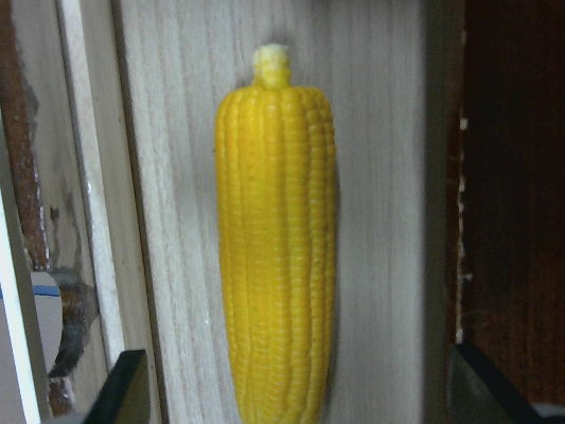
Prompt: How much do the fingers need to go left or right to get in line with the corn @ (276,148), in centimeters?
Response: 0.5 centimetres to the left

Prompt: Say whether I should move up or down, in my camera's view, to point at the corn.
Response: up

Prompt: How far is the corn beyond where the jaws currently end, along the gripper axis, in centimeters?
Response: approximately 3.2 centimetres

